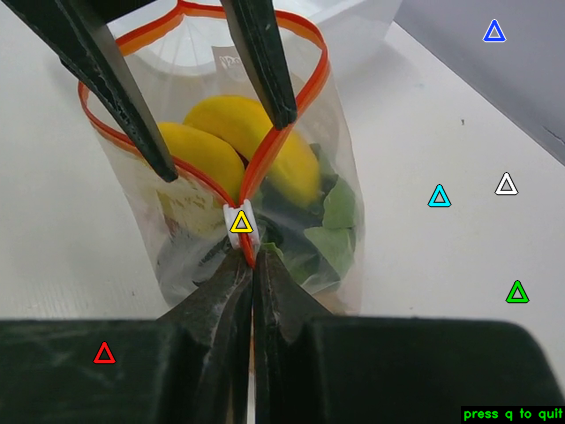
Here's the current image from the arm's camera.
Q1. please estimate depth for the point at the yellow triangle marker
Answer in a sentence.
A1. The range from the camera to the point at the yellow triangle marker is 5.2 inches.

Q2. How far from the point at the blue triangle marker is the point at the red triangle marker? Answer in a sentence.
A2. Measured in 3D, the distance from the point at the red triangle marker to the point at the blue triangle marker is 27.4 inches.

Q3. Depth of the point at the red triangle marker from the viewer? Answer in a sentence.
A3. From where the picture was taken, the point at the red triangle marker is about 1.2 inches away.

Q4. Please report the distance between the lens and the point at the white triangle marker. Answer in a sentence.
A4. The point at the white triangle marker sits 19.4 inches from the camera.

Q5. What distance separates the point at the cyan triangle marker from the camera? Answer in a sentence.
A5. The point at the cyan triangle marker is at a depth of 18.4 inches.

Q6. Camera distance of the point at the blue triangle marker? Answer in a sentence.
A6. The point at the blue triangle marker lies at roughly 22.7 inches from the camera.

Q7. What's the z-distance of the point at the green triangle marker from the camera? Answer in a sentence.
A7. The point at the green triangle marker lies at roughly 16.1 inches from the camera.

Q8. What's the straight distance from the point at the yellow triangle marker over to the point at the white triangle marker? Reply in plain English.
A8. Straight-line distance, the point at the yellow triangle marker to the point at the white triangle marker: 18.4 inches.

